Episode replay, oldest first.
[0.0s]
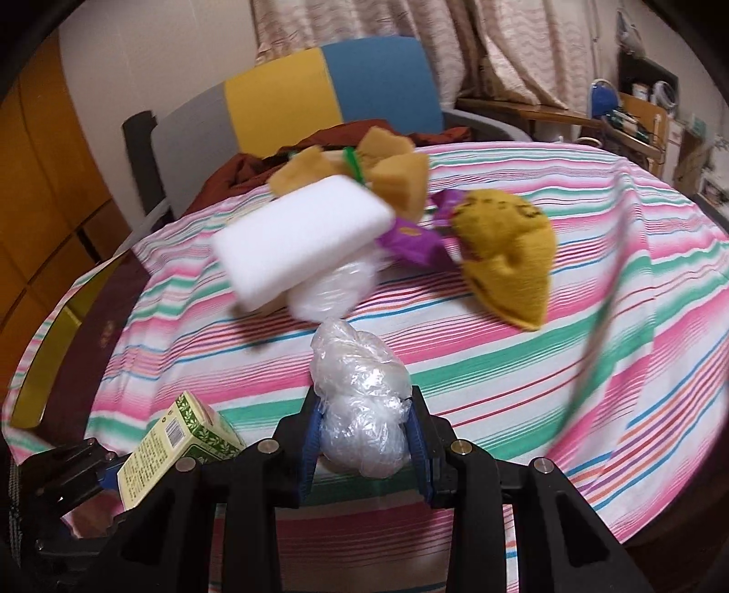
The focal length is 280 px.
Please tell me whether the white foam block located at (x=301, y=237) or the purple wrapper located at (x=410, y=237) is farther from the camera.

Of the white foam block located at (x=301, y=237) and the purple wrapper located at (x=410, y=237), the camera is farther from the purple wrapper.

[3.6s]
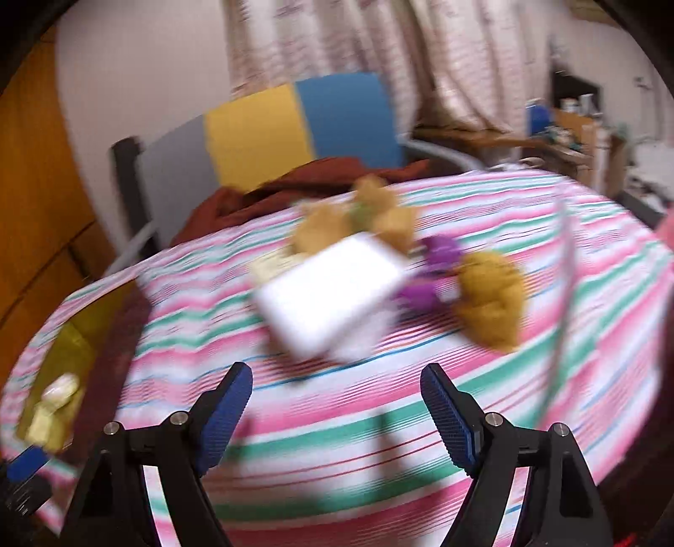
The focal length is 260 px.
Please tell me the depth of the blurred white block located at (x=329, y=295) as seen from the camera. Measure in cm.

Looking through the camera, the blurred white block located at (x=329, y=295) is about 15.8 cm away.

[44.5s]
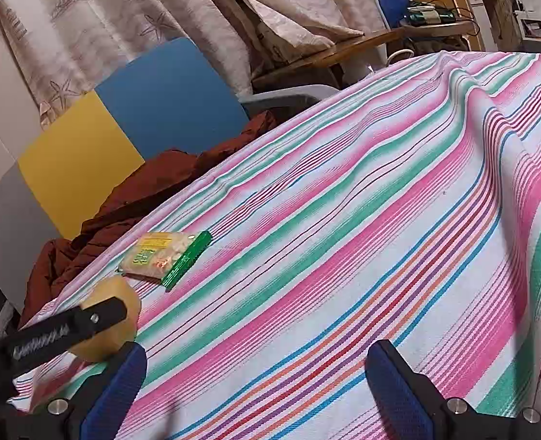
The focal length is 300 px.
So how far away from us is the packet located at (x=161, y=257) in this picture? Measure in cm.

From the viewpoint of this photo, the packet located at (x=161, y=257) is 23.9 cm away.

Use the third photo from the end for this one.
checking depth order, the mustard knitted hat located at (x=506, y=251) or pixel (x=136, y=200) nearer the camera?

Between the mustard knitted hat located at (x=506, y=251) and pixel (x=136, y=200), the lens is nearest to the mustard knitted hat located at (x=506, y=251).

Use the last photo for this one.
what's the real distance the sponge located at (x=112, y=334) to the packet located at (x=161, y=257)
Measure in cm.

The distance separating the sponge located at (x=112, y=334) and the packet located at (x=161, y=257) is roughly 8.2 cm.

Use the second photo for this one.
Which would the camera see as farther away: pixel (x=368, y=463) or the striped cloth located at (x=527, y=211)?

Between pixel (x=368, y=463) and the striped cloth located at (x=527, y=211), the more distant from the lens is the striped cloth located at (x=527, y=211).

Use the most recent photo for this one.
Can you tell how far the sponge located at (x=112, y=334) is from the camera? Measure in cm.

The distance between the lens and the sponge located at (x=112, y=334) is 17.5 cm.

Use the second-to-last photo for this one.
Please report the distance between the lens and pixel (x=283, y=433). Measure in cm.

From the look of it, pixel (x=283, y=433) is 15.2 cm from the camera.

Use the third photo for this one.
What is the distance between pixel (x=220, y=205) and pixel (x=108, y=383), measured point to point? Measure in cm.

Taking depth into account, pixel (x=220, y=205) and pixel (x=108, y=383) are 24.4 cm apart.

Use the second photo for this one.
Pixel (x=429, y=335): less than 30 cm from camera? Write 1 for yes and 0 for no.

1

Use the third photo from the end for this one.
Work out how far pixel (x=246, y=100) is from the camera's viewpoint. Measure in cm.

The depth of pixel (x=246, y=100) is 69.3 cm.

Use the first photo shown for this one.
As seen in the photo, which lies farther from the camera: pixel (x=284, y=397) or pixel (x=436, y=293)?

As for pixel (x=284, y=397) and pixel (x=436, y=293), the farther away is pixel (x=436, y=293).

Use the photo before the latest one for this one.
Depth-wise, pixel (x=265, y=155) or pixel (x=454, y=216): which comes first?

Of the two, pixel (x=265, y=155) and pixel (x=454, y=216), the one nearest the camera is pixel (x=454, y=216).

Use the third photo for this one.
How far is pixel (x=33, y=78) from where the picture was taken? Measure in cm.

Pixel (x=33, y=78) appears at a camera distance of 78.9 cm.

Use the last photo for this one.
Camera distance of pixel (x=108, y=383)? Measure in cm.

Measured from the camera, pixel (x=108, y=383) is 7.3 cm away.

